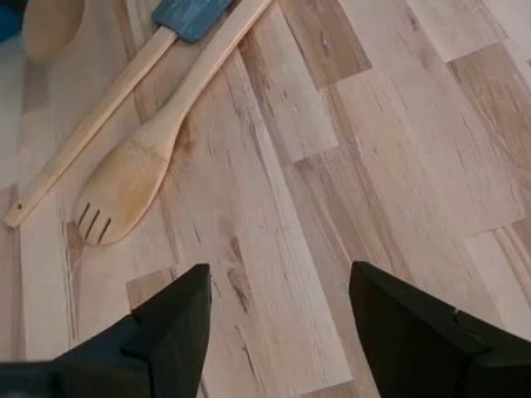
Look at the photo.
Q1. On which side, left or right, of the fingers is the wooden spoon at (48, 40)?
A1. Left

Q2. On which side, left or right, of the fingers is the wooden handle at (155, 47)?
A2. Left

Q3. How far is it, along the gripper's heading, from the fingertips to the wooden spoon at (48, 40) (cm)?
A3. Roughly 24.2 cm

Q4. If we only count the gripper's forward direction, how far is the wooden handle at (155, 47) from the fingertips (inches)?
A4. Roughly 10.4 in

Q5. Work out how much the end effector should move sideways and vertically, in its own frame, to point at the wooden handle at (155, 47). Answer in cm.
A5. 9.5 cm to the left, 7.2 cm up

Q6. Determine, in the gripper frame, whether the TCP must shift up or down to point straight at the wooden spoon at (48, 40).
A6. Up

